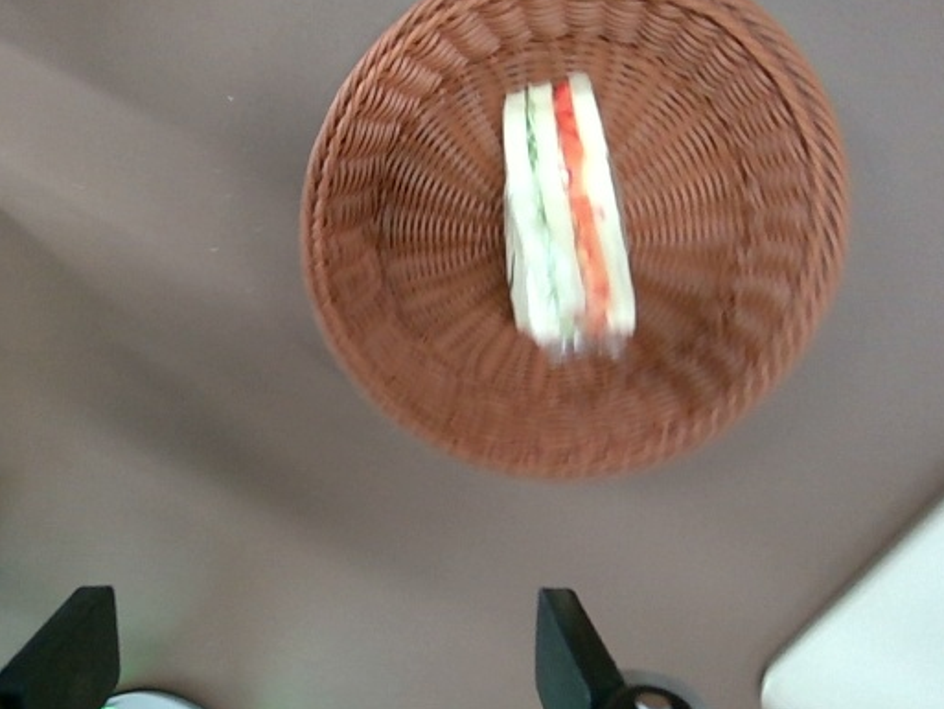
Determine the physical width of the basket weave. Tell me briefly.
29.0 centimeters wide.
